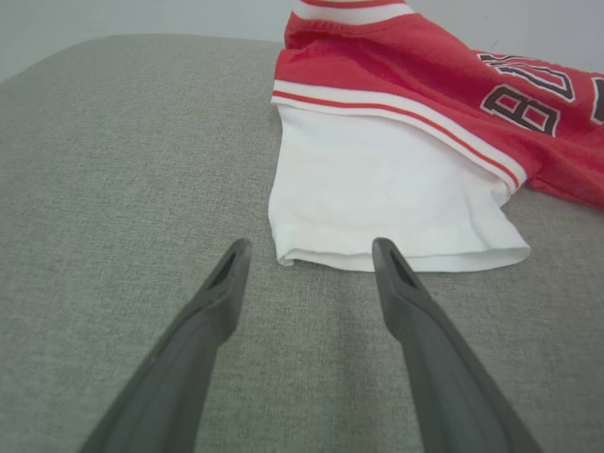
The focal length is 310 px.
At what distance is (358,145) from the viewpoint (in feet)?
0.573

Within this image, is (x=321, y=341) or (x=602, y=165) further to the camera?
(x=602, y=165)

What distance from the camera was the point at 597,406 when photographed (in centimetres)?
10.7

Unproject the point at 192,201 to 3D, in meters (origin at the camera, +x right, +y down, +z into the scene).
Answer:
(-0.056, -0.012, 0.156)

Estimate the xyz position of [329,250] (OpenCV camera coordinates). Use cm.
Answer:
(1.2, 1.1, 13.4)

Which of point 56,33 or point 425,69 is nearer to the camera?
point 425,69

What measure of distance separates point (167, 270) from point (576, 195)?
22.2cm

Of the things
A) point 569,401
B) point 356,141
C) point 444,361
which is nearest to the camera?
point 444,361

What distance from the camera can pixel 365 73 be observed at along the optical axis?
0.620 feet

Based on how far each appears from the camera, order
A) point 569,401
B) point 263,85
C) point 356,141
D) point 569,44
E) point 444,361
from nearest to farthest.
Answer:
point 444,361 < point 569,401 < point 356,141 < point 263,85 < point 569,44

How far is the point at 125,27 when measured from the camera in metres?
0.504

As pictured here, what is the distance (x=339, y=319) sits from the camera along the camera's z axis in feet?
0.399

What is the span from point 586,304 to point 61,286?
0.233m

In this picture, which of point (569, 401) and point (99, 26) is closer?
point (569, 401)

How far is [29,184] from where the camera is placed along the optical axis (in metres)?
0.160

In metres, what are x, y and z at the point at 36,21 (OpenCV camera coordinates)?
(-0.443, -0.345, 0.496)

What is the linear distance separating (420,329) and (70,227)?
15.8 cm

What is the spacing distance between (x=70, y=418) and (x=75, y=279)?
0.181 feet

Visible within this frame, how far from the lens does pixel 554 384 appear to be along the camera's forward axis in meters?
0.112

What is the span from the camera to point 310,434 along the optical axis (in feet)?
0.329

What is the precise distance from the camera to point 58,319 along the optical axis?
0.389 feet

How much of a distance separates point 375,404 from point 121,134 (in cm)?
20.1

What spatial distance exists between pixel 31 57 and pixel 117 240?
0.643 metres
